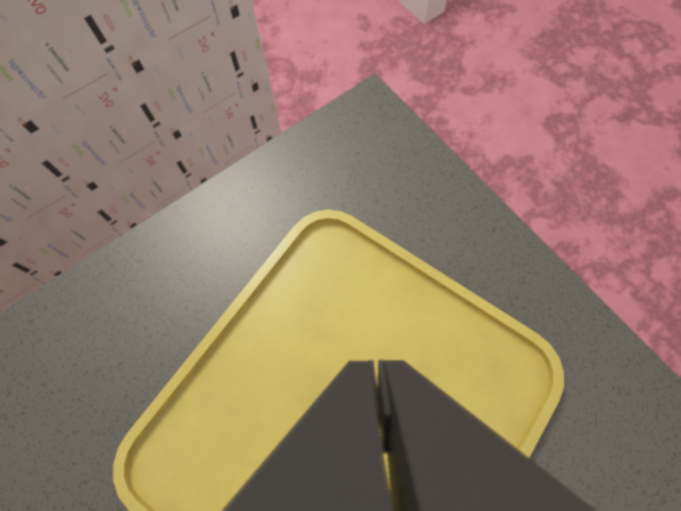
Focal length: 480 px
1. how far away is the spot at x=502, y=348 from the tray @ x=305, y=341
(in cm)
approximately 15 cm
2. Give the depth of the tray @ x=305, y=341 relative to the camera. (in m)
approximately 0.37 m
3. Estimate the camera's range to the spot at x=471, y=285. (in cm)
approximately 39 cm
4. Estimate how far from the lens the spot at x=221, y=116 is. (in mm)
approximately 795 mm
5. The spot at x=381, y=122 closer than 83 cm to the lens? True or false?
true
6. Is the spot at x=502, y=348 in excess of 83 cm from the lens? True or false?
false
